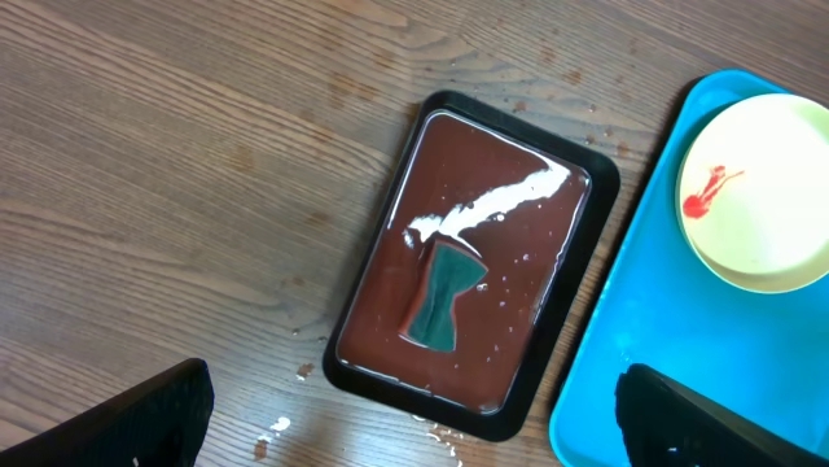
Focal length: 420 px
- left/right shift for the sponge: 3.8 centimetres to the right.
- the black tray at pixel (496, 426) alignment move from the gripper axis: 7.5 centimetres to the right, 26.1 centimetres down.
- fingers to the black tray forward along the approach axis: 20.3 centimetres.
